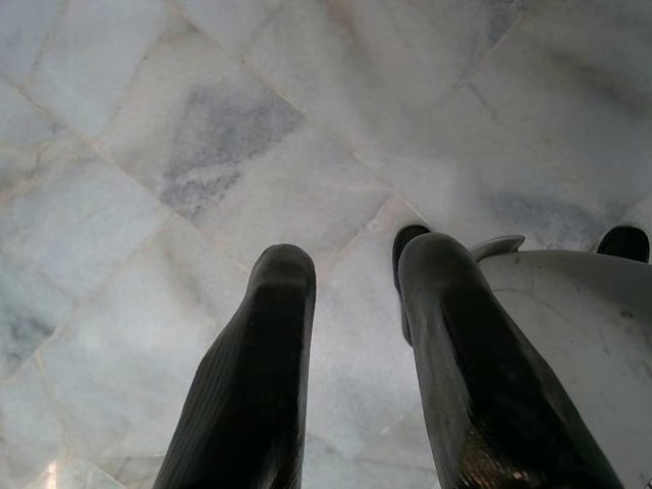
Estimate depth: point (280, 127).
641 millimetres
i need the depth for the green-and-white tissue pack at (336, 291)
I can't answer that: there isn't a green-and-white tissue pack in the photo.
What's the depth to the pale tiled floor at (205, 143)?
653 millimetres
